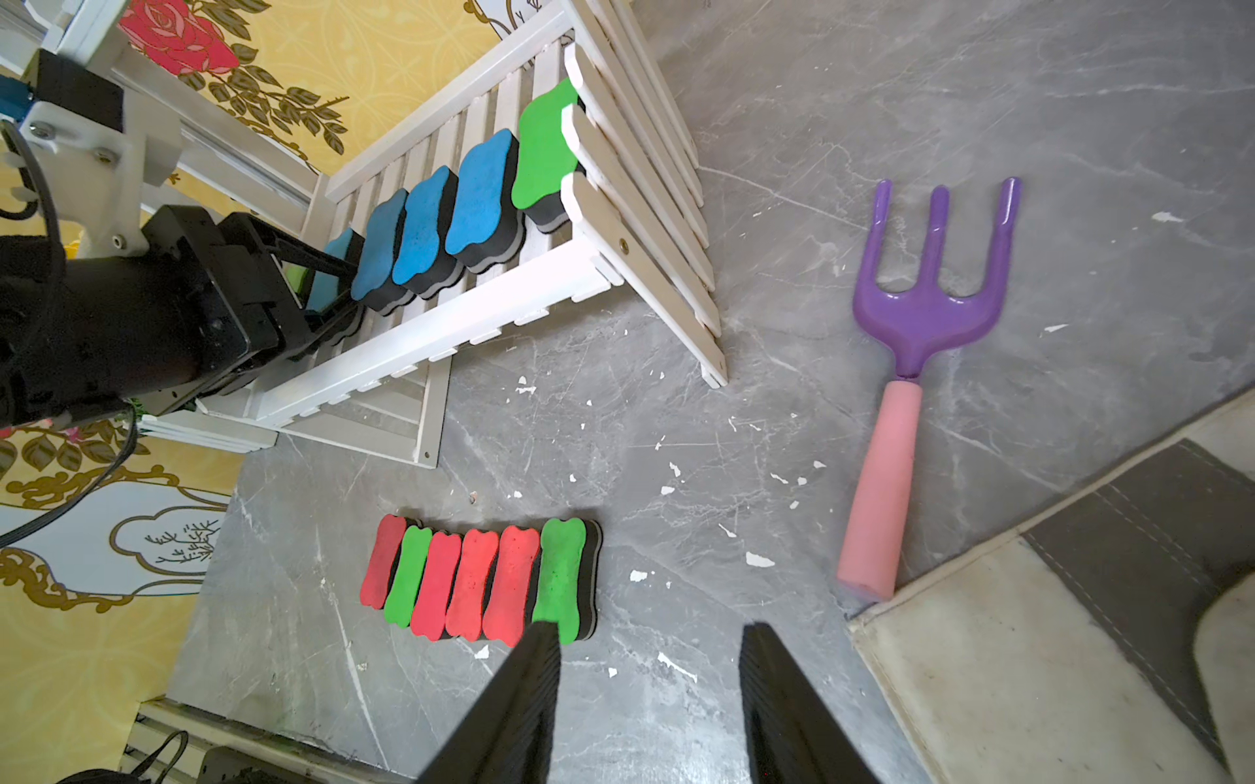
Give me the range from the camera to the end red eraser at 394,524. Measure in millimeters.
381 millimeters

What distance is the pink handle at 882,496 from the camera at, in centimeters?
21.8 centimeters

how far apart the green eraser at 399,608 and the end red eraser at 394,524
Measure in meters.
0.066 meters

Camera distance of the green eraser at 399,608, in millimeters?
347 millimeters

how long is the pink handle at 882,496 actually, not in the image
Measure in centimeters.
10.3 centimeters

